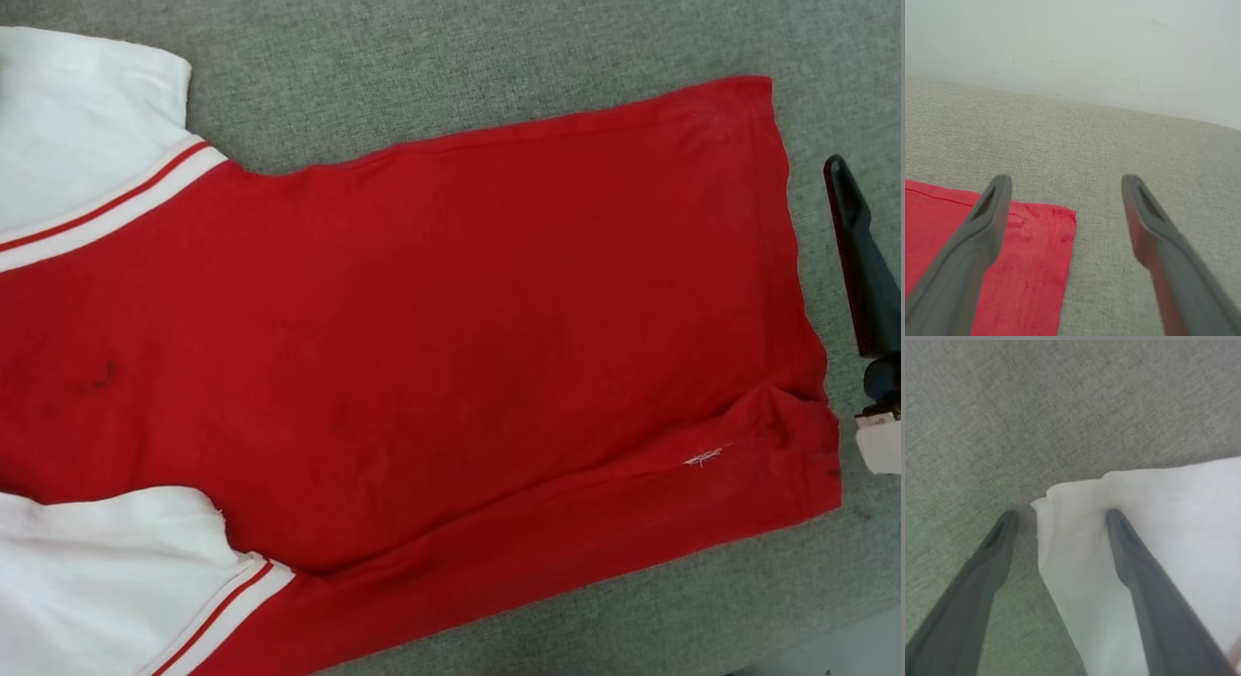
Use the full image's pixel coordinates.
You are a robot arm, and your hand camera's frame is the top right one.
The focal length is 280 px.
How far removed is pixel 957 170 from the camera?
22.8cm

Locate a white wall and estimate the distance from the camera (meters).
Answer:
[1041,22], 0.461 meters

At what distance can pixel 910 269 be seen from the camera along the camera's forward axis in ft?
0.536

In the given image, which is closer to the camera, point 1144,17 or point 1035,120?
point 1035,120

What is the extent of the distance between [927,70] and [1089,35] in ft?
1.065

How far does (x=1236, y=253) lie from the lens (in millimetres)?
219

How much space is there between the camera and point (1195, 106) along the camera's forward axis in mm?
539

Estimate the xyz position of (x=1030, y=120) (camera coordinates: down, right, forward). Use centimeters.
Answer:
(-5.4, -4.7, 30.7)

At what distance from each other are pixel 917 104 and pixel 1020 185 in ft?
0.553

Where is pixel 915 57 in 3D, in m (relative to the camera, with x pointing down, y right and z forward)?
(-0.215, -0.307, 0.518)

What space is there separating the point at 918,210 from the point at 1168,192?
20.5 cm

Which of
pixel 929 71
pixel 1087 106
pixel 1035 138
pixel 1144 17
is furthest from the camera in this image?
pixel 929 71

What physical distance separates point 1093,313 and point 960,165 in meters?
0.156

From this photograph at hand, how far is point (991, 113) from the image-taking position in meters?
0.306

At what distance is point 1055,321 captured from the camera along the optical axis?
160 millimetres

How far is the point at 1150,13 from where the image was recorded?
44.1cm

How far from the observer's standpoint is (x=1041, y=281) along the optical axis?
0.174 meters

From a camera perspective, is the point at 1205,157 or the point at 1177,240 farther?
the point at 1205,157
